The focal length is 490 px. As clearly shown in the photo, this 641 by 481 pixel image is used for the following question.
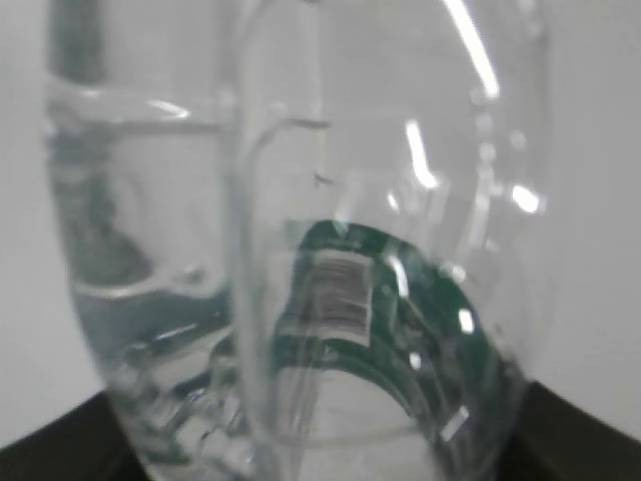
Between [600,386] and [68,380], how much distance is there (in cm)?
32.7

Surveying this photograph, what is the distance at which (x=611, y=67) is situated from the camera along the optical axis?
269 mm

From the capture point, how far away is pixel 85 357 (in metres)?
0.35

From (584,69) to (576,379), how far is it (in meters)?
0.17

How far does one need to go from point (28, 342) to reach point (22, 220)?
7.1cm

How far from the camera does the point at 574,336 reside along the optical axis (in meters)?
0.28

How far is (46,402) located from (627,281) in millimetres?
346

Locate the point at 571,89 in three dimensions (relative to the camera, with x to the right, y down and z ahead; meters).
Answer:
(0.143, -0.076, 0.286)

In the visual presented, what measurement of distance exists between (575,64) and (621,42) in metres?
0.03

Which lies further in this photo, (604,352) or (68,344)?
(68,344)

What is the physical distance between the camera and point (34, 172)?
29.6 centimetres

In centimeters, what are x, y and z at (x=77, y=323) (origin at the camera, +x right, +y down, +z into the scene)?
(-16.8, 6.9, 34.0)

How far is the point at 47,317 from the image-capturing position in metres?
0.31

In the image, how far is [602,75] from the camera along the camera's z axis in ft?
0.90

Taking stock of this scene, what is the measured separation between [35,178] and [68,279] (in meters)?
0.07

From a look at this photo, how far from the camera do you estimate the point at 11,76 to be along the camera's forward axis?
27.7cm

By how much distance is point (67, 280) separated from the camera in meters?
0.33

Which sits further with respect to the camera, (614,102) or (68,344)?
(68,344)

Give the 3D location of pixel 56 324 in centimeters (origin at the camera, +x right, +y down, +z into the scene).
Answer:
(-17.0, 6.5, 31.7)

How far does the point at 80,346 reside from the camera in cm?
34.5
